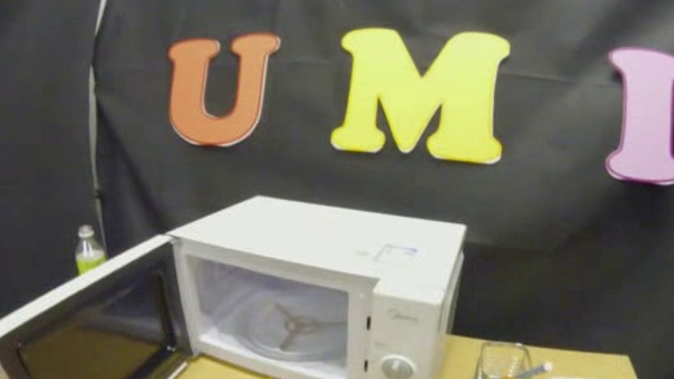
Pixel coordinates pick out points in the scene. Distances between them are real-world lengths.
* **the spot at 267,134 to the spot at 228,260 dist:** 0.418 m.
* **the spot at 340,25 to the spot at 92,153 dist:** 0.673 m.
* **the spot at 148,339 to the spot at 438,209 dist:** 0.626 m.
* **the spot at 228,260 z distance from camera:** 0.551 m.
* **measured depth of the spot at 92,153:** 0.881 m.
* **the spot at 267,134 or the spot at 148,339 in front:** The spot at 148,339.
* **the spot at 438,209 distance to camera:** 0.851 m.
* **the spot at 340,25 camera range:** 0.863 m.
